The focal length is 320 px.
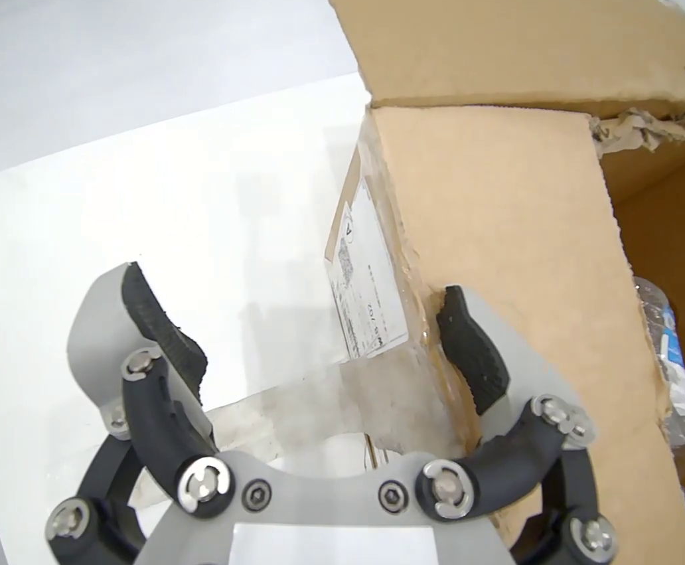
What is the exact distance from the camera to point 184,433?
6.9cm

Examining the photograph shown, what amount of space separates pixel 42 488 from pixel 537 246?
0.319 meters

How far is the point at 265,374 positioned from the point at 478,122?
0.202 metres

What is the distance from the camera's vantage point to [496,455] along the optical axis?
0.072 meters

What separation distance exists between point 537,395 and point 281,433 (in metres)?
0.182

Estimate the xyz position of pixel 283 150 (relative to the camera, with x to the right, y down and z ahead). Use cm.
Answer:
(-5.6, -12.4, 29.2)

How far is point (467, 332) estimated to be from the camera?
0.103 metres

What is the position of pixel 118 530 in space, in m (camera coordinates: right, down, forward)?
(-0.051, 0.056, 0.066)

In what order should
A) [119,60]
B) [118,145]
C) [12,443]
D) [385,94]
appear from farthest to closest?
1. [119,60]
2. [118,145]
3. [12,443]
4. [385,94]

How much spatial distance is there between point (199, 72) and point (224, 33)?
0.745ft

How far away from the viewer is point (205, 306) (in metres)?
0.239

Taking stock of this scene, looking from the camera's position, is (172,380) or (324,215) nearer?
(172,380)

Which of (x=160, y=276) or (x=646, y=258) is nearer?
(x=160, y=276)

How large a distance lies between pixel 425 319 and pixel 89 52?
1.584 m

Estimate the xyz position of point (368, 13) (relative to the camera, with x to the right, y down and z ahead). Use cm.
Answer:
(1.2, -11.5, 13.0)

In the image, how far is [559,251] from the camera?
0.445 feet

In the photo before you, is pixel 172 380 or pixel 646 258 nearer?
pixel 172 380

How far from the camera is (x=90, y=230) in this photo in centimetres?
23.9

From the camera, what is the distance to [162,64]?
3.504 feet

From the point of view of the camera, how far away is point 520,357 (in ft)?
0.310

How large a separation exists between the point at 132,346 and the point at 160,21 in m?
1.613

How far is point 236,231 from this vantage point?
26.1cm

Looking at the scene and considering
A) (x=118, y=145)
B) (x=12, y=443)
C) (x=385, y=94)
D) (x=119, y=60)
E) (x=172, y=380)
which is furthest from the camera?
(x=119, y=60)
